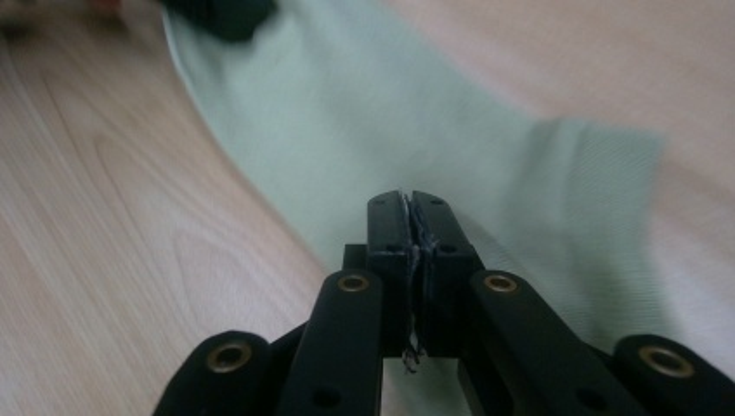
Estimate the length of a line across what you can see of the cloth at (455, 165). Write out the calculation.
Physical size ≈ 16.9 cm
Opposite edges: (187, 88), (644, 220)
Size in pixels = sqrt((644 - 187)^2 + (220 - 88)^2) = 476 px
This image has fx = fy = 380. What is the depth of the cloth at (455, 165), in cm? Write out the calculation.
Distance from the camera = focal length * physical size / size in pixels = 380 * 16.9 / 476 = 13.5 cm
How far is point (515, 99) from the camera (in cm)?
13.0
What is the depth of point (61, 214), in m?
0.143
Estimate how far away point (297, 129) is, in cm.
13.9
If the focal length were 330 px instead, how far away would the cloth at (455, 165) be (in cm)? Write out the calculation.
Distance from the camera = focal length * physical size / size in pixels = 330 * 16.9 / 476 = 11.7 cm
